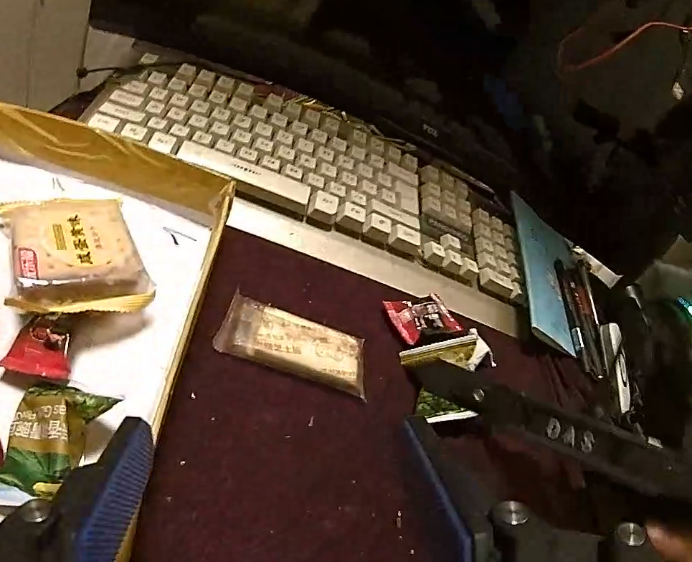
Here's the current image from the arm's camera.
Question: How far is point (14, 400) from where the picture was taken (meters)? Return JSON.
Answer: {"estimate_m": 0.149}

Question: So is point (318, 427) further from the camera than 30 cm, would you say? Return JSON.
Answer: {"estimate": false}

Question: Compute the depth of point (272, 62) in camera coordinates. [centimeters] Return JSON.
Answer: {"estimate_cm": 37.4}

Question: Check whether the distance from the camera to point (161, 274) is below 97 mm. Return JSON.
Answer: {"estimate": false}

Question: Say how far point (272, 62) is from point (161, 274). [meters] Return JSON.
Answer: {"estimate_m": 0.246}

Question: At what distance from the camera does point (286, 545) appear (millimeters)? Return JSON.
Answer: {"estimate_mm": 173}

